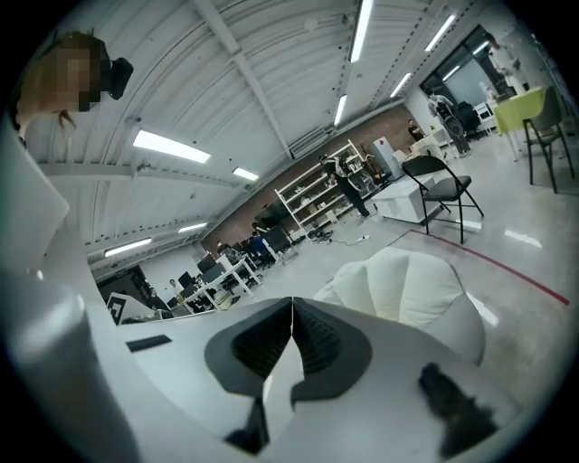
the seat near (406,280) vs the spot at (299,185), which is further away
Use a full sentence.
From the camera's viewpoint, the farther of the seat near (406,280) and the spot at (299,185) is the spot at (299,185).
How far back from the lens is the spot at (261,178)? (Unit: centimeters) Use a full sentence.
From where the picture was taken, the spot at (261,178) is about 484.3cm away.
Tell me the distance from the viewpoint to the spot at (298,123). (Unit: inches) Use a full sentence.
The distance from the camera to the spot at (298,123) is 125.9in.
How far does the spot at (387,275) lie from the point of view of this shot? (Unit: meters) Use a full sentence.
Relative to the camera, the spot at (387,275) sits at a depth of 0.541m.
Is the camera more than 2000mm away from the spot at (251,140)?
yes
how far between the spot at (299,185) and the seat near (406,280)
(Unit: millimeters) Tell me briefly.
Straight-line distance, the spot at (299,185) to the seat near (406,280): 4602mm.
